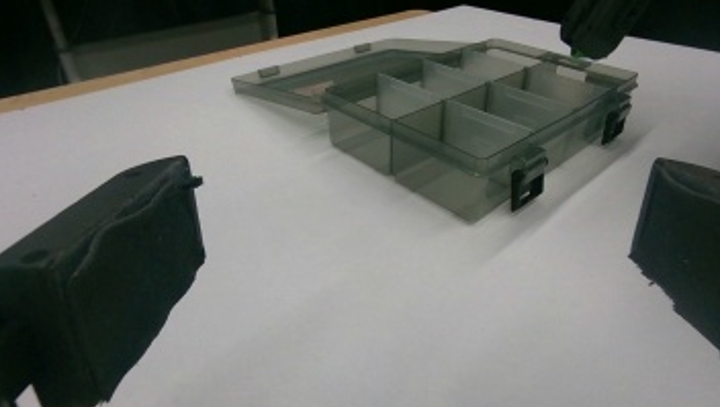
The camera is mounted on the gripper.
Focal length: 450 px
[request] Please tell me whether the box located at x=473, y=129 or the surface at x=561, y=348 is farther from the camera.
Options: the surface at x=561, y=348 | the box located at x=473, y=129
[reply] the box located at x=473, y=129
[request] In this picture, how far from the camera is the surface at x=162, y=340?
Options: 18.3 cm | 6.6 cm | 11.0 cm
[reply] 18.3 cm
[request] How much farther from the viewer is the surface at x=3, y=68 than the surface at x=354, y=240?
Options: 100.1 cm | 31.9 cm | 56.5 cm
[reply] 100.1 cm
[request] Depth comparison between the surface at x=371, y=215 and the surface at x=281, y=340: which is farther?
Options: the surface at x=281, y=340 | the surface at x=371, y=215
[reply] the surface at x=371, y=215
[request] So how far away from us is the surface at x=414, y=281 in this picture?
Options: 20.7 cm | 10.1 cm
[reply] 20.7 cm
